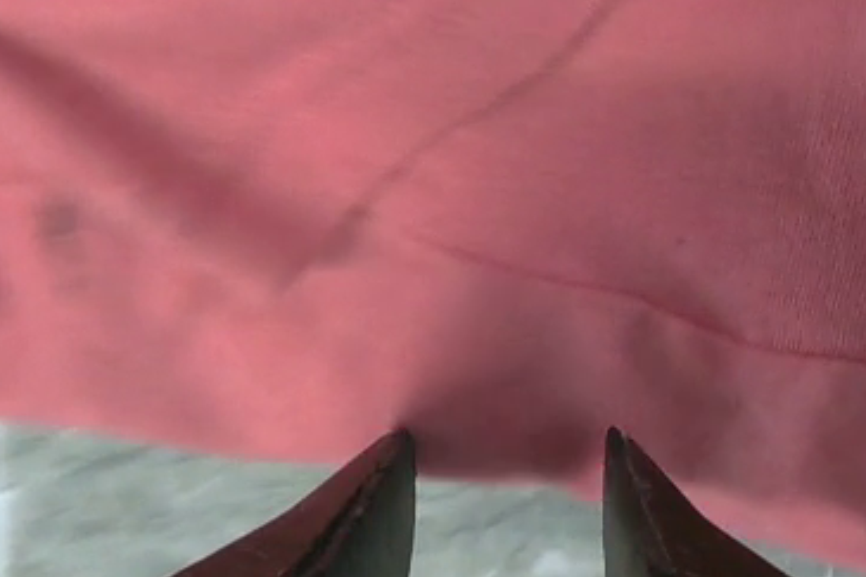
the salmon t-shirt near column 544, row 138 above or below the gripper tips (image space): above
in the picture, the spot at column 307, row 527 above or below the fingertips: below
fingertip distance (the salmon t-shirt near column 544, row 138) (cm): 5
